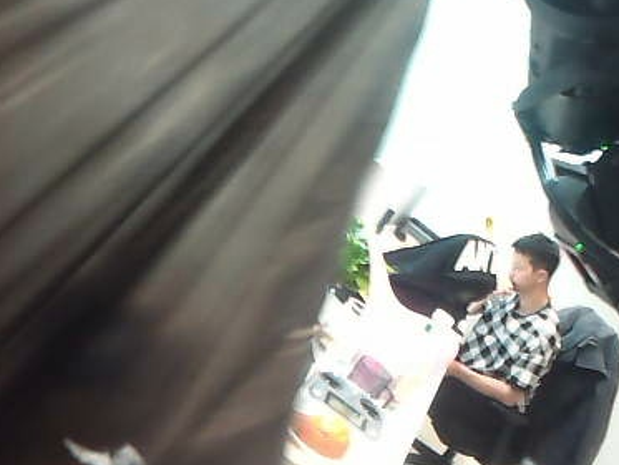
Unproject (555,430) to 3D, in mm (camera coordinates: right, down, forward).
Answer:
(994, 806, 3014)

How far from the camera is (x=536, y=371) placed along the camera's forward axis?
3035 mm

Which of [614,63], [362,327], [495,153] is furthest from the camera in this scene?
[495,153]

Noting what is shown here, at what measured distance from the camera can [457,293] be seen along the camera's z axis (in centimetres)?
201.2

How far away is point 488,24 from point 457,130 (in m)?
0.694

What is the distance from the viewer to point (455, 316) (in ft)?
6.745

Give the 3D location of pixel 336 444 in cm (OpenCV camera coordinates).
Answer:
(4.0, 30.7, 111.9)

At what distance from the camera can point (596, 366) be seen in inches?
116.11

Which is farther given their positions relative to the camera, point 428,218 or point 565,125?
point 428,218

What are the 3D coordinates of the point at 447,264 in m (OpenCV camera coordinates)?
(0.368, 0.088, 1.999)

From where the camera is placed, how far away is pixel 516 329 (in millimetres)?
3079

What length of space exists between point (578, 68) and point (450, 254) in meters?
1.718

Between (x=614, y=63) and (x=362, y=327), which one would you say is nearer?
(x=614, y=63)

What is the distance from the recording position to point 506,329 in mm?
3101

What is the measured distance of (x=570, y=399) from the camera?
9.853 ft

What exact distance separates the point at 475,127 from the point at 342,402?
11.200 feet

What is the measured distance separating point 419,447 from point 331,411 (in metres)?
2.297

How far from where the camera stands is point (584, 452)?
294.0 centimetres

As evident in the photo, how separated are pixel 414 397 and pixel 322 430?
18.75 inches

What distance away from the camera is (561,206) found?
0.362m

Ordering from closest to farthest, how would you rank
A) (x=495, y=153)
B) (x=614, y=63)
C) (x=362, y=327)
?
(x=614, y=63), (x=362, y=327), (x=495, y=153)

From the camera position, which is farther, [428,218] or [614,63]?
[428,218]

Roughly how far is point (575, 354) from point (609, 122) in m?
2.881
